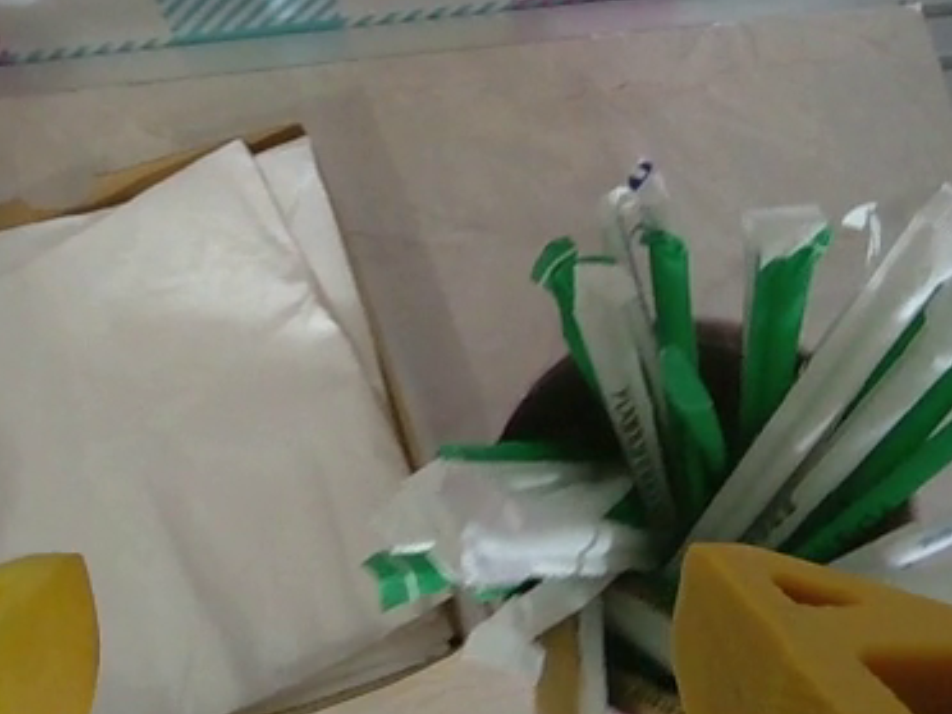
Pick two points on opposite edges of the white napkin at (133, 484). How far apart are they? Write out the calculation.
Physical span ~ 19.4 cm
Edges: (21, 267), (247, 703)
Span in pixels = sqrt((247 - 21)**2 + (703 - 267)**2) = 491 px
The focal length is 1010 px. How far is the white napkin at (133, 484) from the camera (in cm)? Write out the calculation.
Depth = focal length * physical span / span in pixels = 1010 * 19.4 / 491 = 39.9 cm
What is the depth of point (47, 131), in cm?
49.4
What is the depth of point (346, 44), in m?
0.516
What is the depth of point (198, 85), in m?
0.498
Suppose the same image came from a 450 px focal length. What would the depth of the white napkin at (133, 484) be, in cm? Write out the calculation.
Depth = focal length * physical span / span in pixels = 450 * 19.4 / 491 = 17.8 cm
